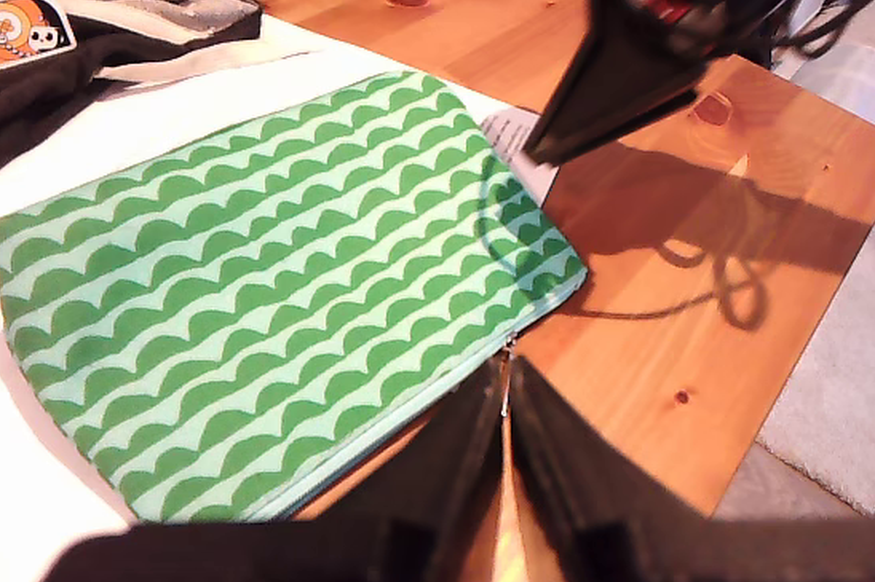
<question>how big is the green wave-patterned zip pouch near (264, 263) lengthwise</question>
<answer>9 inches</answer>
<question>Let's figure out how wide the green wave-patterned zip pouch near (264, 263) is.</question>
<answer>6 inches</answer>
<question>I'd like the distance from the camera to the green wave-patterned zip pouch near (264, 263).</question>
<answer>12 inches</answer>
